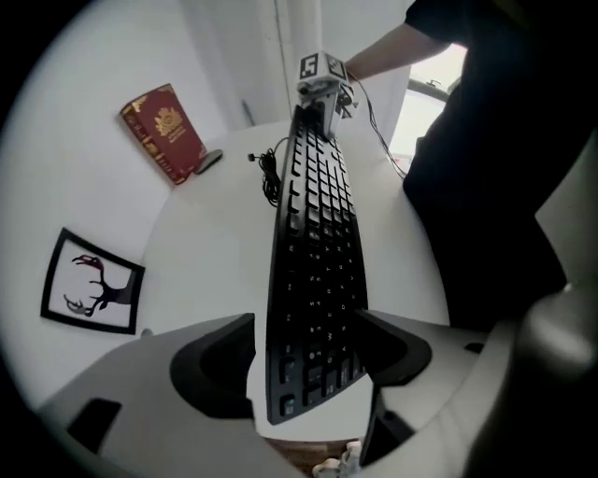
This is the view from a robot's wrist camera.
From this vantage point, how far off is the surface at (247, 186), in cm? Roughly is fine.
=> 28
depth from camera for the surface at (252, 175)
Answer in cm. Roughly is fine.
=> 30
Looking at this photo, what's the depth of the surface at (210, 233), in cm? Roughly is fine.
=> 24
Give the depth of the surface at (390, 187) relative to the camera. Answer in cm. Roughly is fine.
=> 24
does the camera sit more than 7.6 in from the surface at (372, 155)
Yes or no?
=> Yes.
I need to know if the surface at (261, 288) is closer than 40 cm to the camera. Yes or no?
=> Yes.
